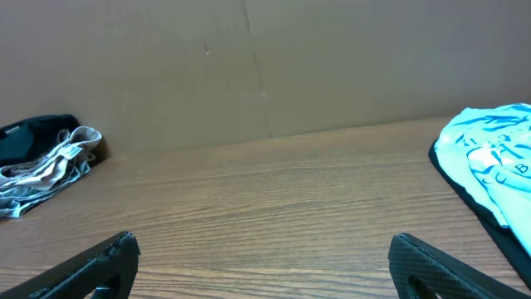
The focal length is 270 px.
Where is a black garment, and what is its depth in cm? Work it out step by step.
Location: (28, 137)
Endpoints: (33, 118), (42, 154)
Span in pixels = √((42 − 33)² + (154 − 118)²) = 37 px
True span ≈ 8.6 cm
Distance = focal length × true span ÷ span in pixels = 270 × 8.6 ÷ 37 = 62.8 cm
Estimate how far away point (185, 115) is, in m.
0.654
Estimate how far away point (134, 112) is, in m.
0.674
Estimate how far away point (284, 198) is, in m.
0.425
